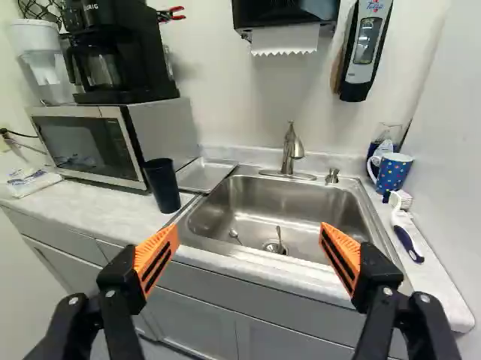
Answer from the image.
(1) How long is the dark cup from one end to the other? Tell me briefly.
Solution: Tip to tip, the dark cup measures about 6.9 inches.
